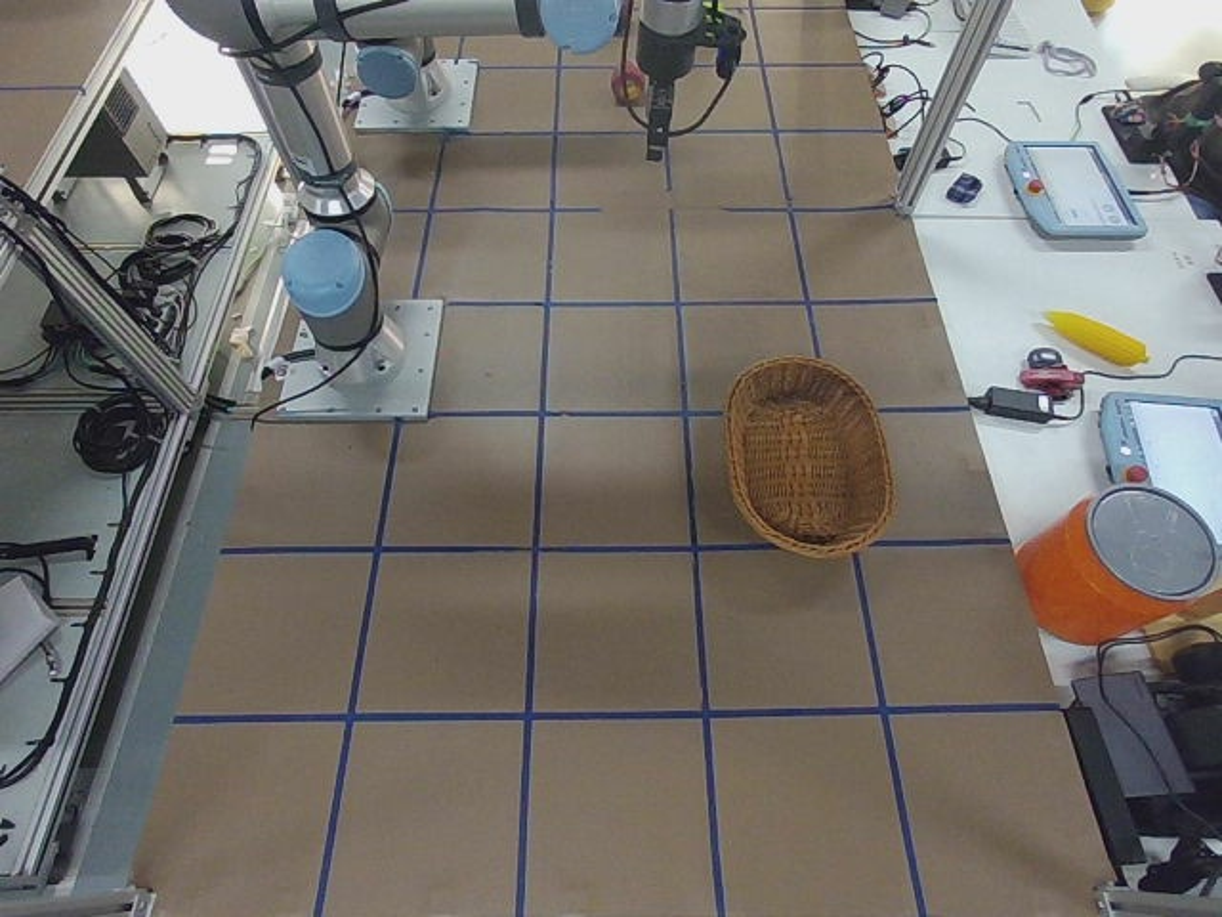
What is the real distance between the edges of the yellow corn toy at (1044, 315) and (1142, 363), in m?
0.183
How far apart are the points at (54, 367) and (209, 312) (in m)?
0.439
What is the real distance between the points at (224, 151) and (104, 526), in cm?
151.0
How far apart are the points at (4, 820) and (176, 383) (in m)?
1.067
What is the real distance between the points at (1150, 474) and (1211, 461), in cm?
13.2
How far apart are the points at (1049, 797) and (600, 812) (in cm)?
57.1
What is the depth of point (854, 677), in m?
0.968
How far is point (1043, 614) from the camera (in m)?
1.031
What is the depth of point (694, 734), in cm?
93.4
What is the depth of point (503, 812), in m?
0.890
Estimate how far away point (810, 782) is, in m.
0.906
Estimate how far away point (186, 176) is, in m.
2.440
